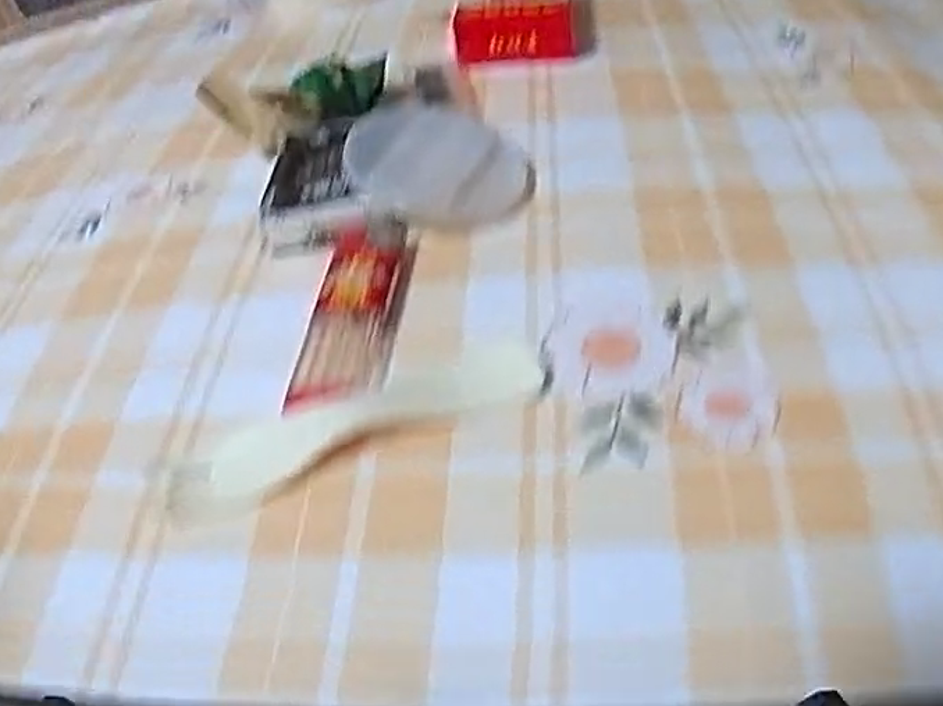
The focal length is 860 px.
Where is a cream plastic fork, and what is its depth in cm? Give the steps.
Pixel: (276, 452)
Edge pixels: (167, 497), (537, 356)
Size in the image = sqrt((537 - 167)**2 + (497 - 356)**2) = 396 px
Physical size ~ 11.2 cm
Depth = focal length * physical size / size in the image = 860 * 11.2 / 396 = 24.3 cm
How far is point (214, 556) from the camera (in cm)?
21.5
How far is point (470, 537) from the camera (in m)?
0.206
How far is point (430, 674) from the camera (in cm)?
18.4
